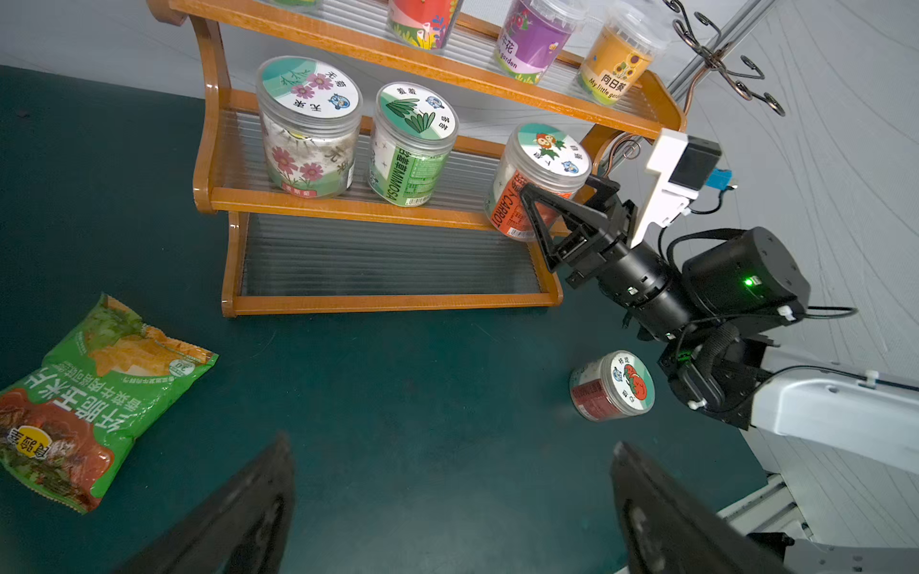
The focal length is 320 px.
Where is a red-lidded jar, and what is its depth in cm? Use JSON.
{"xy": [611, 387], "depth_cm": 44.5}
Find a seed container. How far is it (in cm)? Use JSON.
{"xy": [543, 174], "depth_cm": 29.1}
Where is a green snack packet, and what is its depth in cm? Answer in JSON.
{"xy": [99, 397], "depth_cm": 28.3}
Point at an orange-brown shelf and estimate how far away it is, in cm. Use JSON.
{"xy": [347, 204], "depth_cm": 33.2}
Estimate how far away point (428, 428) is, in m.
0.41
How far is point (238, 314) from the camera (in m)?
0.38
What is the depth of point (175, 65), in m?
0.48
